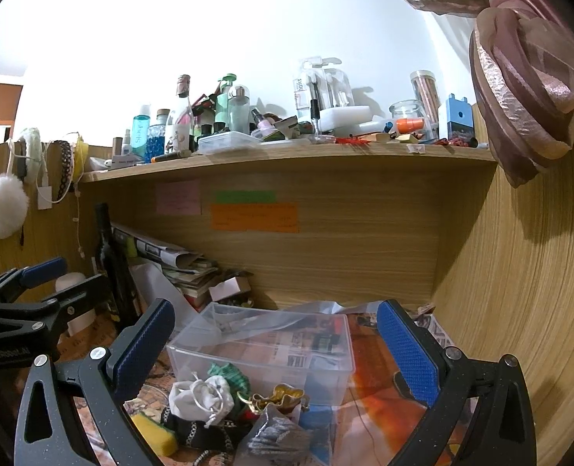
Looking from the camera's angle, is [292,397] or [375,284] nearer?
[292,397]

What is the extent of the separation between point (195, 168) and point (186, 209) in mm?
272

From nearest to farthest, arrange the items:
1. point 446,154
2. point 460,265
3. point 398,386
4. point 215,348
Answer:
point 446,154 → point 398,386 → point 460,265 → point 215,348

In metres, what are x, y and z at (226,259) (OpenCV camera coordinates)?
(-0.145, 0.064, 0.568)

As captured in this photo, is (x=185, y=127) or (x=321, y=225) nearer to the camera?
(x=185, y=127)

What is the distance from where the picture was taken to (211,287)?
1.655 ft

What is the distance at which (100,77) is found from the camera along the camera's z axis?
588mm

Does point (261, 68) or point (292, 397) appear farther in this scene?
point (261, 68)

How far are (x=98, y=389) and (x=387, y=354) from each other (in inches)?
17.67

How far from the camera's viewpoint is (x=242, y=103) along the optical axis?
39.2cm

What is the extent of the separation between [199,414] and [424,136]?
43.3 centimetres

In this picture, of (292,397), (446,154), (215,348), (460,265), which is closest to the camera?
(292,397)

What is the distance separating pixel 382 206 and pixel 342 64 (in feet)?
1.130

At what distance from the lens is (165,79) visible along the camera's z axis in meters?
0.538

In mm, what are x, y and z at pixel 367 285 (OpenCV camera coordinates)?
(180, 116, 506)

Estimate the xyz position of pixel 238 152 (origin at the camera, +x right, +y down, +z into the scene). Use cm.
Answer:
(-6.2, -10.5, 29.3)

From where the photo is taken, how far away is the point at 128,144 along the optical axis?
1.370 ft

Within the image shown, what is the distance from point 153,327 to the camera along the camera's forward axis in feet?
0.271

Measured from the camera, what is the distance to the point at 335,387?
0.856ft

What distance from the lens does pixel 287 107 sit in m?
0.494

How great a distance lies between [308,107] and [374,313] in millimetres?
466

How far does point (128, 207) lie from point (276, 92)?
0.502 meters

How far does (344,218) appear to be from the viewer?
49.4cm
